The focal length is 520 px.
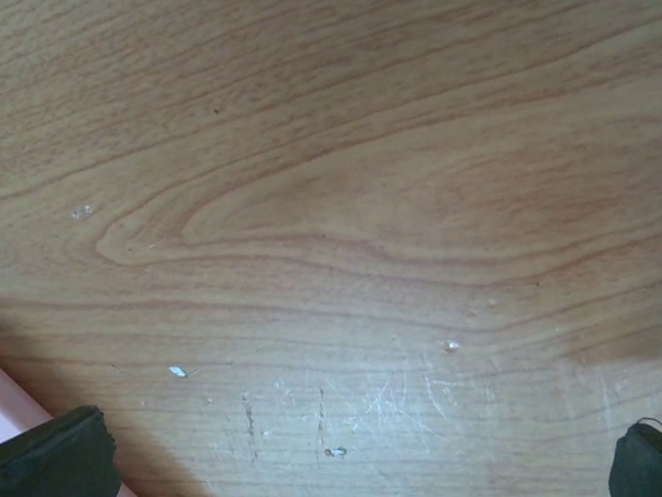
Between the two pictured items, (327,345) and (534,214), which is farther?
(327,345)

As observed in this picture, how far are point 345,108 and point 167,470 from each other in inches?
4.63

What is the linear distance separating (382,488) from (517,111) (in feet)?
0.32

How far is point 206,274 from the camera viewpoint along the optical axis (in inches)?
5.14

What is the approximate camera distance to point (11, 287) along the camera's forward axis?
15.1 centimetres

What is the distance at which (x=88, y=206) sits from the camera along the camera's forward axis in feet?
0.44

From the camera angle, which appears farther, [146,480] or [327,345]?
[146,480]

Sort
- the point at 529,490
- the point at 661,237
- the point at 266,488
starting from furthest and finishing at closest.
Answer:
the point at 266,488
the point at 529,490
the point at 661,237

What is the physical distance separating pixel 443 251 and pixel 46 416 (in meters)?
0.12

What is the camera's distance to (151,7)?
11.4 cm

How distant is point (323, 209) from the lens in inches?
4.58

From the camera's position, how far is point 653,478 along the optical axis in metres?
0.07

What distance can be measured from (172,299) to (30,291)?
1.79 inches

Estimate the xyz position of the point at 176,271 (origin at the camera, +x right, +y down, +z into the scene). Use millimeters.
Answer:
(-38, 6, 133)

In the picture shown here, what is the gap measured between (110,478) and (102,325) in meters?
0.06

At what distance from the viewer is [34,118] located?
0.13 meters

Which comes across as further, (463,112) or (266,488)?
(266,488)

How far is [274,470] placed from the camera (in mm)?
144

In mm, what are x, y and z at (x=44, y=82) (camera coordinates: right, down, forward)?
(-68, -39, 128)

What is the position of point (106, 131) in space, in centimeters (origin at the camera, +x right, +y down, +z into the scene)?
(-5.3, -2.8, 12.7)

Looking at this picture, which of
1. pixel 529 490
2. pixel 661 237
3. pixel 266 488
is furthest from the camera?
pixel 266 488

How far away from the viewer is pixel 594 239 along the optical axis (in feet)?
0.33

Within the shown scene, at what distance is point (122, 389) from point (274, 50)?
103mm
